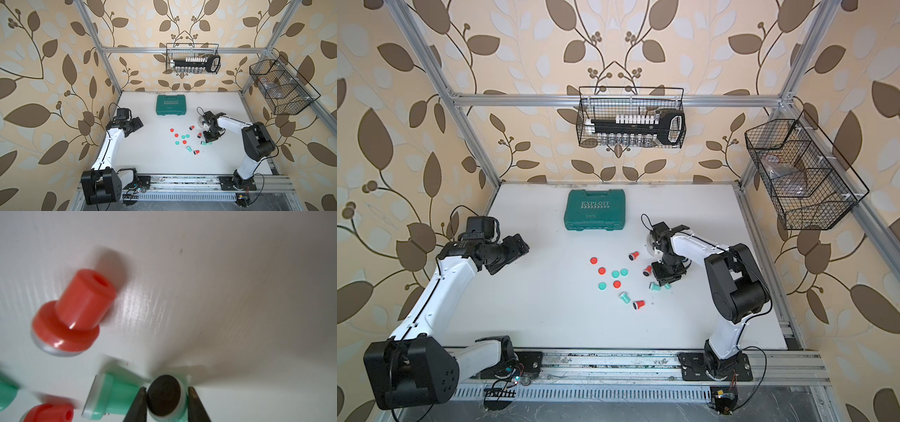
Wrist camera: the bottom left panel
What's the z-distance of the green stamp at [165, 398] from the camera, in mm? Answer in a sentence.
The distance from the camera to the green stamp at [165, 398] is 87 mm.

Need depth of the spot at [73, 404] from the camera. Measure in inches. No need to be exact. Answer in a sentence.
Relative to the camera, the spot at [73, 404] sits at a depth of 5 in.

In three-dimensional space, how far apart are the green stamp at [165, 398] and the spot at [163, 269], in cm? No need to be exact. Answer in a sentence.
The 3D distance between the green stamp at [165, 398] and the spot at [163, 269] comes to 7 cm.

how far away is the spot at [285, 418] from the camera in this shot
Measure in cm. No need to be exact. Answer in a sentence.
Looking through the camera, the spot at [285, 418] is about 12 cm away.

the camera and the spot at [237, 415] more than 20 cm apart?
No

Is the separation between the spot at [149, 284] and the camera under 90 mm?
Yes

